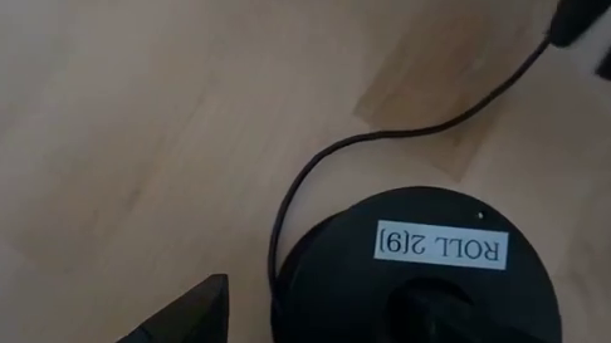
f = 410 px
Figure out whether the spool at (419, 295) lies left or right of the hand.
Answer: right
